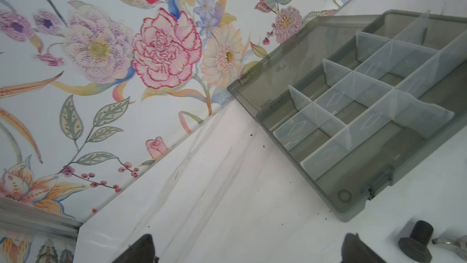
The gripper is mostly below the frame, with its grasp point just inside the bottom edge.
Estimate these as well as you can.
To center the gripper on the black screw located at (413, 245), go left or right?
Right
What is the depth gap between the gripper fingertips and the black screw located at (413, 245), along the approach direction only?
5.3 cm
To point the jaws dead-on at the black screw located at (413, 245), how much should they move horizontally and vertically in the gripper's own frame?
15.4 cm to the right; 7.6 cm down
